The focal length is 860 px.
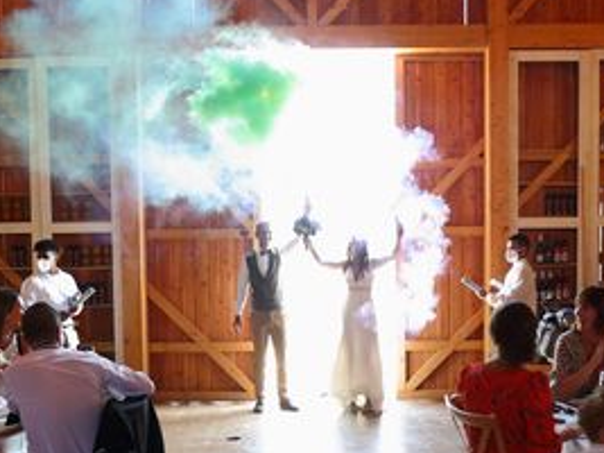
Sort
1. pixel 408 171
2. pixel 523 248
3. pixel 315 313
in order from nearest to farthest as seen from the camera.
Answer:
pixel 523 248, pixel 408 171, pixel 315 313

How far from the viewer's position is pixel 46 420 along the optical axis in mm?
3631

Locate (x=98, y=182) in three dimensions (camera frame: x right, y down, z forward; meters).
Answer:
(-2.22, -0.47, 9.52)

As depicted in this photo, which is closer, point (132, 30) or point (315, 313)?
point (132, 30)

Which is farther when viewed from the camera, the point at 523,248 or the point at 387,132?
the point at 387,132

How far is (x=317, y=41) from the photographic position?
931 centimetres

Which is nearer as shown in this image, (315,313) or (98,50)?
(98,50)

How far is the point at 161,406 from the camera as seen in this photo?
9.16 metres

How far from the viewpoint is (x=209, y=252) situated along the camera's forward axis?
9668mm

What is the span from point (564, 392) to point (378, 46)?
18.6ft

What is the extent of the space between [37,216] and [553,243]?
5.63 meters

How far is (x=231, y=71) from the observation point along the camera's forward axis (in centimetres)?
945

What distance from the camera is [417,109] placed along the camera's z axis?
9.73 metres

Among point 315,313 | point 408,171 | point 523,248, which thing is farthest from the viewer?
point 315,313

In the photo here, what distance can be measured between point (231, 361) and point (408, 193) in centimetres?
271

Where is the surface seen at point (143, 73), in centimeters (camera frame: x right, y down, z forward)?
(-168, -160, 935)

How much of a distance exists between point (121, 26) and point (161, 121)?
1.06 meters

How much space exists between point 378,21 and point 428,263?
2.68 metres

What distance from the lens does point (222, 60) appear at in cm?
943

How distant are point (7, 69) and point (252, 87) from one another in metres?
2.63

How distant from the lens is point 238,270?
966cm

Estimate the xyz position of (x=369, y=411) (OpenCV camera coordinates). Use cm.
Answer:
(67, 183, 842)

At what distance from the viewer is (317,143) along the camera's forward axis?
32.7 ft
